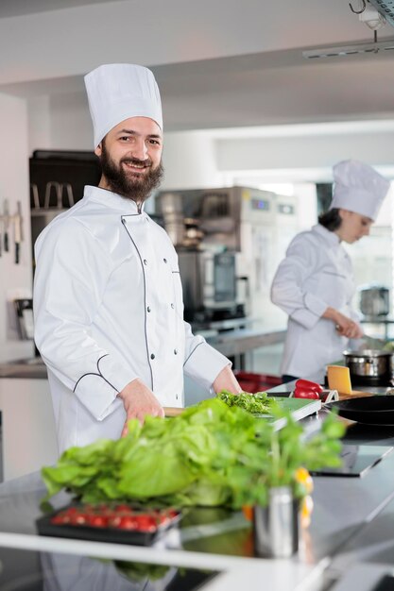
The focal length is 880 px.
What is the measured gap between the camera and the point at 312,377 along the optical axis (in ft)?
12.2

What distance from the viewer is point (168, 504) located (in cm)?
134

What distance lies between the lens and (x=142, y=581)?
1.12m

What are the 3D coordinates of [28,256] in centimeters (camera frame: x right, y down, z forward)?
(-97, -23, 511)

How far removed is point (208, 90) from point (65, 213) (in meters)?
4.16

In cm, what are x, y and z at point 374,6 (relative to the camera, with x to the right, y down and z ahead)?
(55, -89, 272)

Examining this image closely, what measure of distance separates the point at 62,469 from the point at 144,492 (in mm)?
148

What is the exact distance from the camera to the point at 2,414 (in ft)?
14.9

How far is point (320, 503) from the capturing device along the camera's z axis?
1.49 metres

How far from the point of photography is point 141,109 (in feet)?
8.07

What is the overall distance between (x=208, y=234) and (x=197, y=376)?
6.39 m

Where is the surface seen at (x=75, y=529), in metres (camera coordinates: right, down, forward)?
(-0.17, 0.33, 1.26)

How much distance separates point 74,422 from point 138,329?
302mm

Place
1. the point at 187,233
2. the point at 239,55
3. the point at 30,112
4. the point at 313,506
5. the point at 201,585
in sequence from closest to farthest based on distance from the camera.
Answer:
the point at 201,585 → the point at 313,506 → the point at 239,55 → the point at 30,112 → the point at 187,233

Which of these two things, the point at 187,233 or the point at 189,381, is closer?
the point at 189,381

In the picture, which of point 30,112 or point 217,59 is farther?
point 30,112

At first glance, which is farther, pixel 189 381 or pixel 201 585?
pixel 189 381

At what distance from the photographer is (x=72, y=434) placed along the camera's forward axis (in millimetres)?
2367

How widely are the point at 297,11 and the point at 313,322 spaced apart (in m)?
1.40

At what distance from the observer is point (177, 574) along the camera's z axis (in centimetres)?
113

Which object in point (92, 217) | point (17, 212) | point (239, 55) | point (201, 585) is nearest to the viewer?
point (201, 585)

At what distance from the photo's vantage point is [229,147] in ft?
33.9

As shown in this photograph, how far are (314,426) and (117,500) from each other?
92 cm
